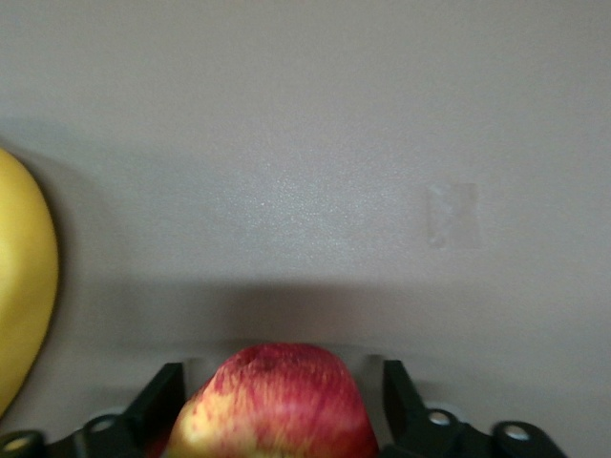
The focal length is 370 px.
How far does the camera sit from the point at (494, 109)?
[A] 16 centimetres
[B] 27 centimetres
[A]
The point at (189, 169) is less than 7 centimetres from camera, true?
[A] No
[B] Yes
[A]
Find the depth of the point at (24, 427).
[A] 7 centimetres
[B] 16 centimetres
[B]
Compute the depth of the point at (234, 220) in camera coordinates.
[A] 33 centimetres
[B] 69 centimetres
[C] 8 centimetres
[D] 16 centimetres
[D]
In this picture, how far from the camera is the point at (520, 393)?
[A] 10 centimetres
[B] 16 centimetres
[B]
